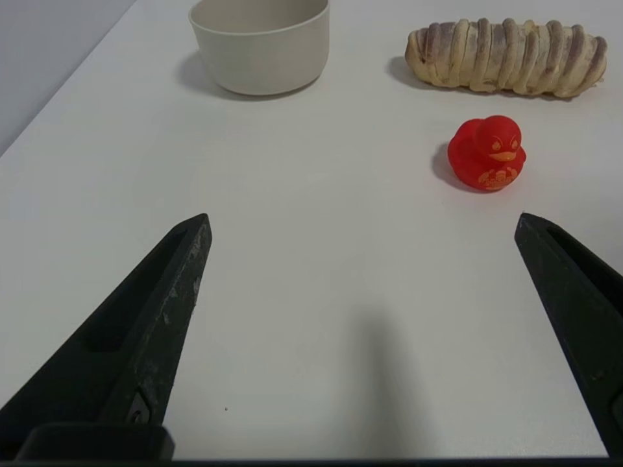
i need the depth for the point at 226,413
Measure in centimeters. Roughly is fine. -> The point at 226,413 sits about 18 cm away.
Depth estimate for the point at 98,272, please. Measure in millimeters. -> 235 mm from the camera.
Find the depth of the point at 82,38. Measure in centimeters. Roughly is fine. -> It's roughly 43 cm from the lens.
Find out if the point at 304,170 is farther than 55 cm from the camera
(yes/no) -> no
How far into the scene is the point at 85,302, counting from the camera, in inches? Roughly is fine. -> Maybe 9 in.
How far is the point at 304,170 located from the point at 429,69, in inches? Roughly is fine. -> Roughly 5 in in a straight line.
